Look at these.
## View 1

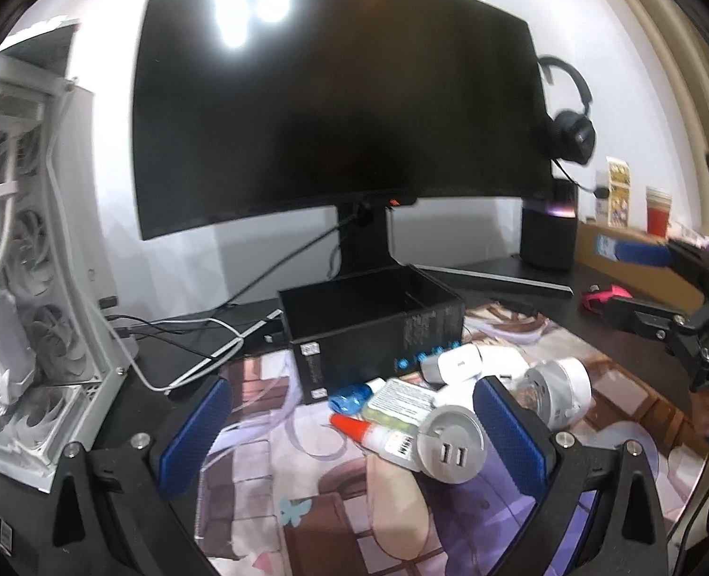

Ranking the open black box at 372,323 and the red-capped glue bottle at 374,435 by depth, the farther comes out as the open black box.
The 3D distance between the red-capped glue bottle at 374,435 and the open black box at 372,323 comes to 3.7 inches.
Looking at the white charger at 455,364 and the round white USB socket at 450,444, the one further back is the white charger.
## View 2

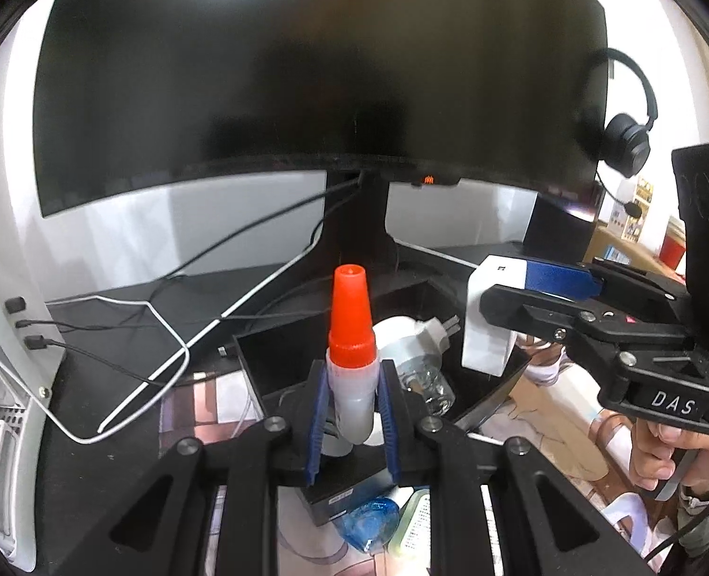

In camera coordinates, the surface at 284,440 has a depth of 2.8 inches.
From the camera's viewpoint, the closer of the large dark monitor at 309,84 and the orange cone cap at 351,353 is the orange cone cap.
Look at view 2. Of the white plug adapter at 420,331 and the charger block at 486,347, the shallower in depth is the charger block.
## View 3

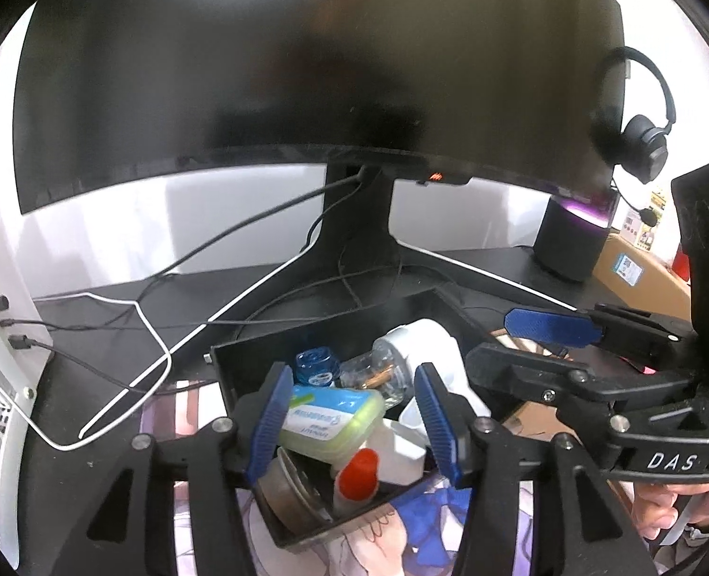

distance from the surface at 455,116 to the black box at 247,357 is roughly 8.3 inches
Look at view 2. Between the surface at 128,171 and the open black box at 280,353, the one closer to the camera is the surface at 128,171.
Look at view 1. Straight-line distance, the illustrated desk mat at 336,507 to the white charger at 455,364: 6.0 inches.
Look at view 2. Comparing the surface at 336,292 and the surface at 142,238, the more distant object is the surface at 142,238.
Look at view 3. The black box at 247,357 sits 6.6 inches from the camera.
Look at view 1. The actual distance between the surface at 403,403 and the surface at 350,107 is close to 12.2 inches.
